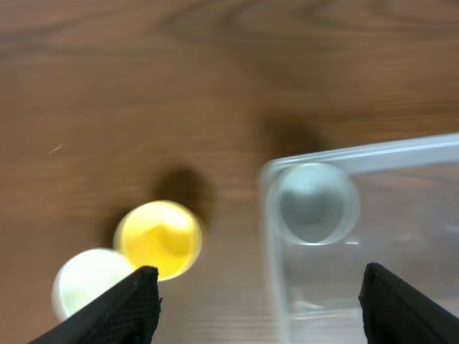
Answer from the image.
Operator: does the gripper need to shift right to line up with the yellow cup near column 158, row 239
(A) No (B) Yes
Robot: A
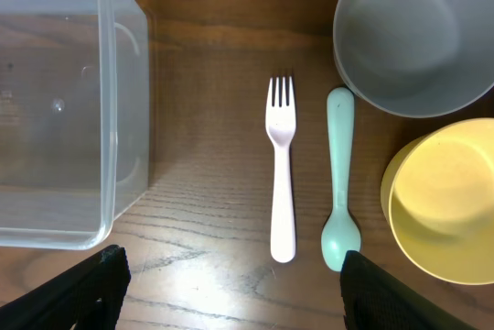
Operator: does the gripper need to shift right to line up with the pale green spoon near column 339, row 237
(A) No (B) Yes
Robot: B
